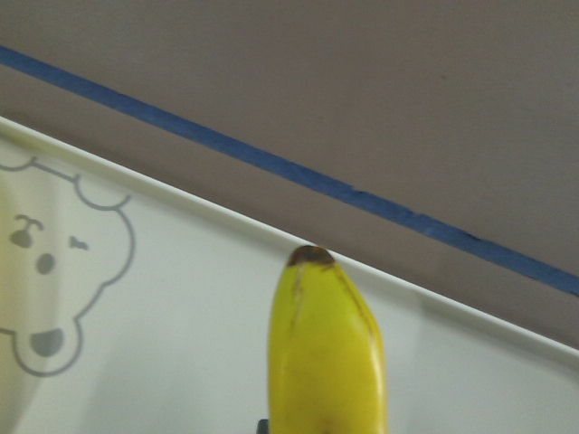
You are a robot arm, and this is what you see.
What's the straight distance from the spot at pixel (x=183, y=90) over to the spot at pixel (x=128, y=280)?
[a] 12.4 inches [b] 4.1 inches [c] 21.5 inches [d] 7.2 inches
[b]
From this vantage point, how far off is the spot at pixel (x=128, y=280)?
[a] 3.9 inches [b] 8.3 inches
[b]
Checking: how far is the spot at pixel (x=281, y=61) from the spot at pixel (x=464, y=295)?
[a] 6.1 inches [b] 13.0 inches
[a]
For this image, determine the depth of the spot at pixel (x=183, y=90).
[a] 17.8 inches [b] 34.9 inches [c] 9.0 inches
[c]
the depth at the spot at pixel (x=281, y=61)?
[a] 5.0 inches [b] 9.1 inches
[b]
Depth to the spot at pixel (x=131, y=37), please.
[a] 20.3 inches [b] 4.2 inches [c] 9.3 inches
[c]
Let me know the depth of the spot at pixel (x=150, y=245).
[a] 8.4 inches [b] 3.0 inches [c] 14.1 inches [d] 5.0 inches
[a]
